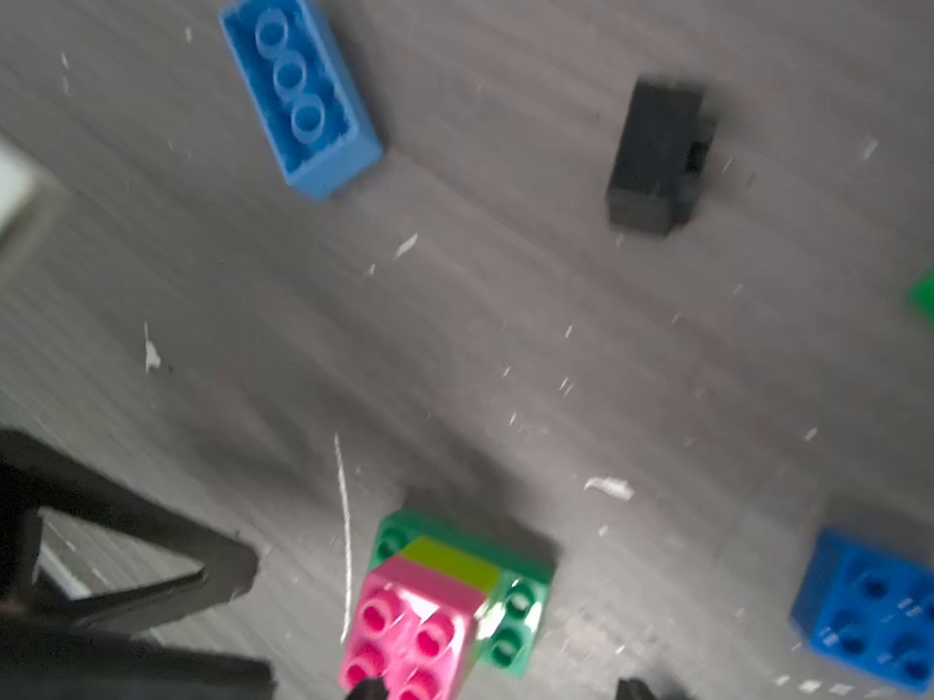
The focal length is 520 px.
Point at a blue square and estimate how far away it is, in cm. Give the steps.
Location: (876, 611)
Opposite edges: (851, 667), (897, 554)
Apparent span = √((897 - 851)² + (667 - 554)²) = 122 px
Real span ≈ 3.2 cm
Depth = focal length × real span / apparent span = 520 × 3.2 / 122 = 13.6 cm
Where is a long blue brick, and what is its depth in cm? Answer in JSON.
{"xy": [298, 80], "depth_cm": 18.5}
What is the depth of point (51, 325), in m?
0.24
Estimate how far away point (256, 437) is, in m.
0.22
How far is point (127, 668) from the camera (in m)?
0.10
